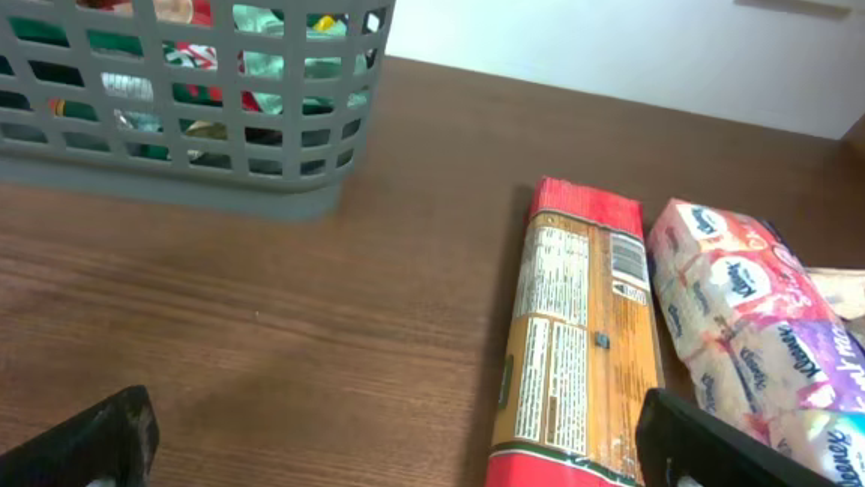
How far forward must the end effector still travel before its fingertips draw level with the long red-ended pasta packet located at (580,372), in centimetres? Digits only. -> 12.5
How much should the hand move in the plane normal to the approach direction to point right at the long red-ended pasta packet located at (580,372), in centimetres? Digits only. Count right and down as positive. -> 9.2, 9.7
